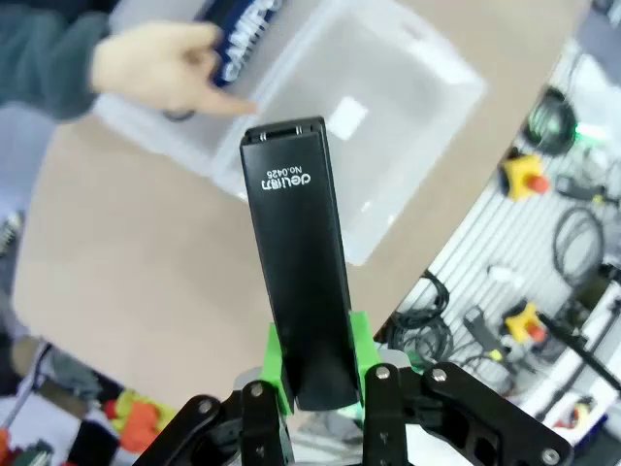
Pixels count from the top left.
The estimated width of the black stapler at [302, 263] is 2.8 centimetres.
Measured from the camera, the black stapler at [302, 263] is 11.6 centimetres away.
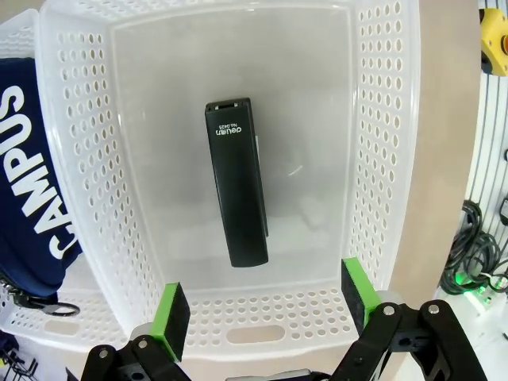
Measured from the camera, the black stapler at [236, 181] is 18.5 centimetres away.
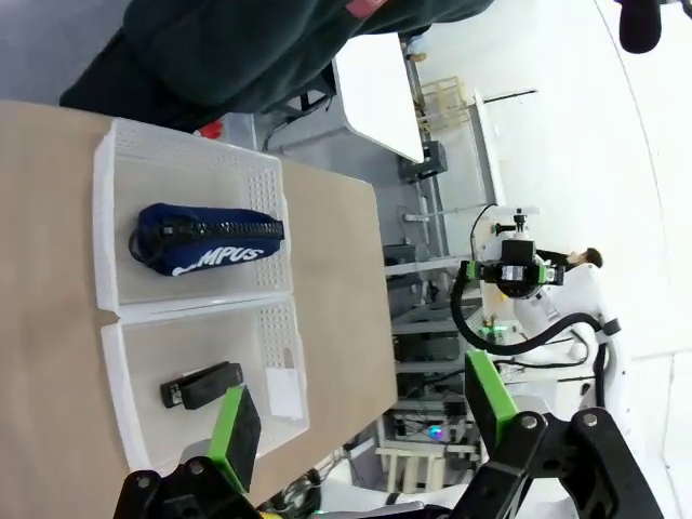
Measured from the camera, the pouch at [211, 239] is 43.0 centimetres away.
